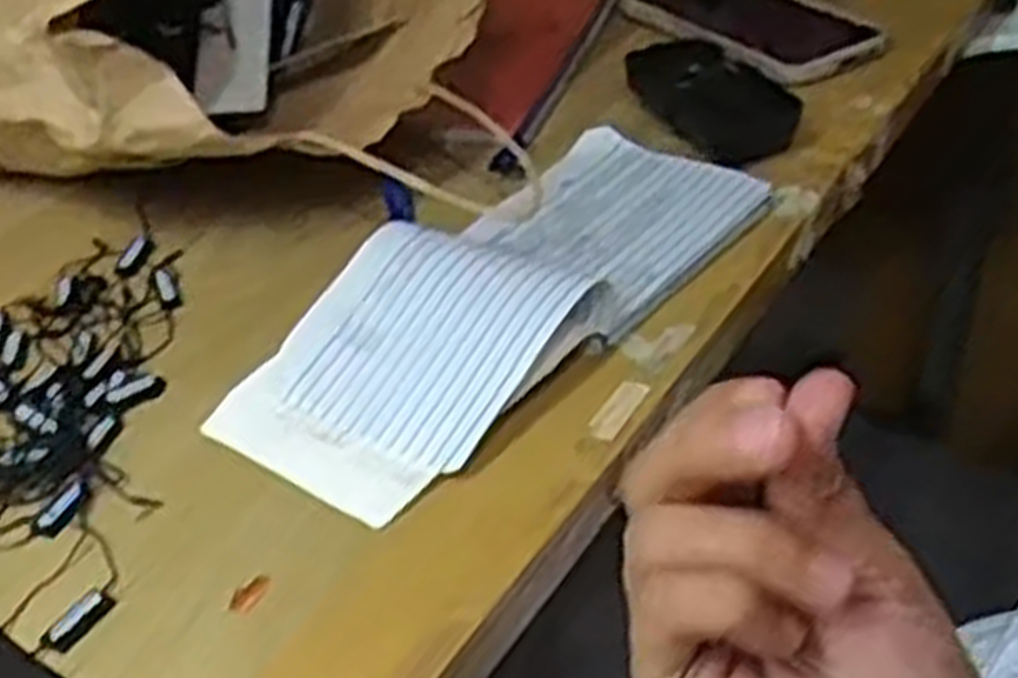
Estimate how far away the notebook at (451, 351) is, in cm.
54.6
